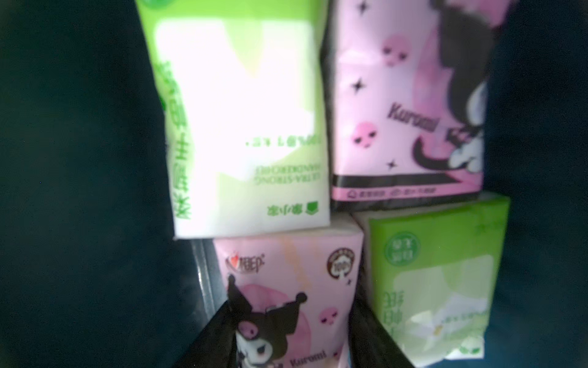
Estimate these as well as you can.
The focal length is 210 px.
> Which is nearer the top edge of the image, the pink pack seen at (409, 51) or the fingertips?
The pink pack seen at (409, 51) is nearer the top of the image than the fingertips.
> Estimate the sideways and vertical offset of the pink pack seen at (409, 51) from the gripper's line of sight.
Just 3.0 cm right and 9.3 cm up.
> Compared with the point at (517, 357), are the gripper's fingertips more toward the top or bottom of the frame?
The gripper's fingertips are closer to the top edge than the point at (517, 357).
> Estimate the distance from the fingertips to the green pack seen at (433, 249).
Distance is 6.2 cm.
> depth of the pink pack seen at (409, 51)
The pink pack seen at (409, 51) sits about 5.4 cm away.
